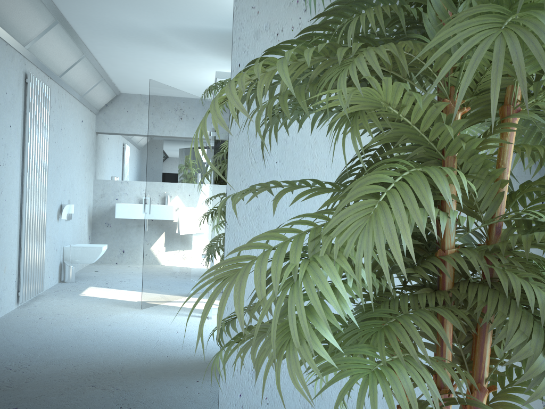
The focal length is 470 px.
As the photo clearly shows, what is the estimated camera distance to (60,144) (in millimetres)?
1787

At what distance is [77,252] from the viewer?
1.80 meters

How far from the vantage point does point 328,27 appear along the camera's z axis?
1.06 meters

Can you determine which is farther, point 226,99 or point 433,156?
point 433,156

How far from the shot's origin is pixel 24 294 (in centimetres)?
177

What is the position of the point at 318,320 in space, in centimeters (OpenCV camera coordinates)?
(6, 15, 62)

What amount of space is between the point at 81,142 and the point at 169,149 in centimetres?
33

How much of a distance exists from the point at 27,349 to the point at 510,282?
1.71m

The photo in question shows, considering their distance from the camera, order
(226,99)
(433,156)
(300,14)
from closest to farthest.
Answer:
1. (226,99)
2. (433,156)
3. (300,14)

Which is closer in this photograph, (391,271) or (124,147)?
(391,271)

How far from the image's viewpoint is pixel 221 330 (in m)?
1.08

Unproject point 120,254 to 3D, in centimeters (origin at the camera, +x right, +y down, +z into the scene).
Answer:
(-59, 19, 182)

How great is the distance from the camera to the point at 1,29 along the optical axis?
5.74 feet

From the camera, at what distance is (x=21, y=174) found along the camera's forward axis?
1767 mm

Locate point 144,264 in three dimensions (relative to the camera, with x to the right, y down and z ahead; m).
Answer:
(-0.50, 0.23, 1.84)

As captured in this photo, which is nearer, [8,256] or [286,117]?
[286,117]

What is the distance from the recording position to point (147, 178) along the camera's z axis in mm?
1836

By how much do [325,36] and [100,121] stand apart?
1.18 meters

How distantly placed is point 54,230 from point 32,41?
28.1 inches

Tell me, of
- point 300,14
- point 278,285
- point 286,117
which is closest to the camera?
point 278,285

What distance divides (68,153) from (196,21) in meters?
0.71

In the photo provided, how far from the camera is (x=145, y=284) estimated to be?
72.4 inches

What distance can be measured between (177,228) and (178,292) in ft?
0.82
